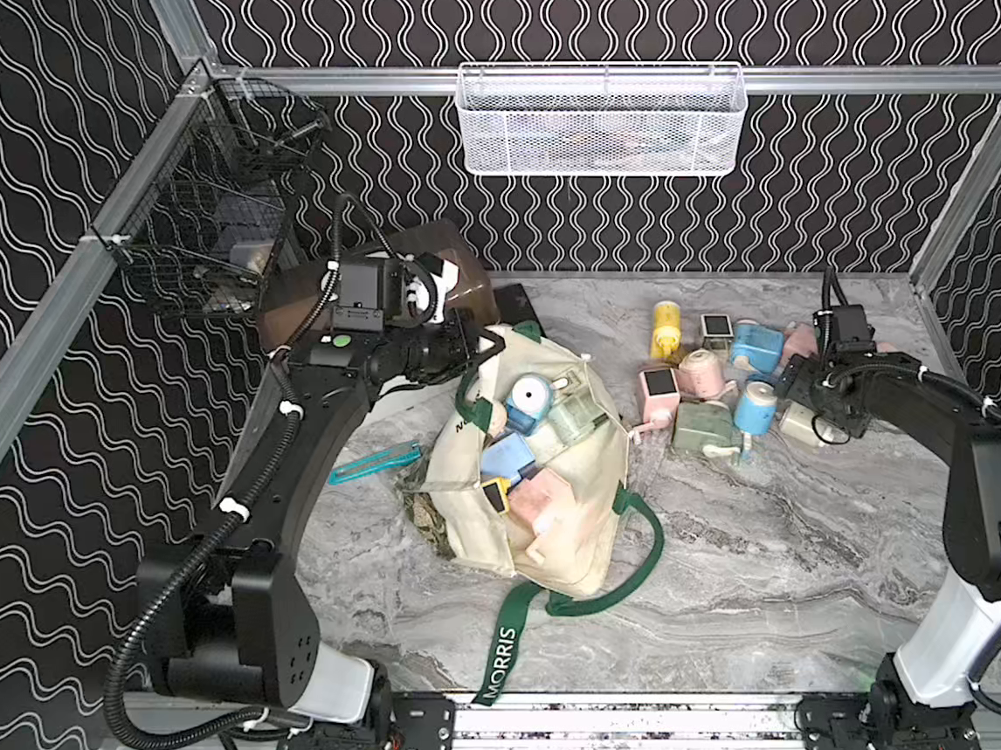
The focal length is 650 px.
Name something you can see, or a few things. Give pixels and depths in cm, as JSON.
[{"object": "teal utility knife", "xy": [411, 451], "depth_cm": 98.1}, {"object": "white wire basket", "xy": [695, 127], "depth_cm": 88.3}]
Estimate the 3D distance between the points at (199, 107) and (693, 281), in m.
0.835
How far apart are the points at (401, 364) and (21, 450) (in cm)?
37.1
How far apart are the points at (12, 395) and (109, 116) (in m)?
0.361
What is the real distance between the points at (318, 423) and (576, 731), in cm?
51.3
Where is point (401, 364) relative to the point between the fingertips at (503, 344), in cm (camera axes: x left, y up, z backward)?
9.2, -2.1, 13.3
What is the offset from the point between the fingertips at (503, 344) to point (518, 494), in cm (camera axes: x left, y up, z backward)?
-1.1, -20.8, -8.4
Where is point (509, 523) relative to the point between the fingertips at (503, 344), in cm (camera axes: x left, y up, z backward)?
0.1, -24.6, -8.0
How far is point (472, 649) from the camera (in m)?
0.821
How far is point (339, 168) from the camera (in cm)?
110.0
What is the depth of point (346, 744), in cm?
69.5
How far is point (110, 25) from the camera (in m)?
0.766
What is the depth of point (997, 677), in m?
0.801
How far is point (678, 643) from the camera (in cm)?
82.9
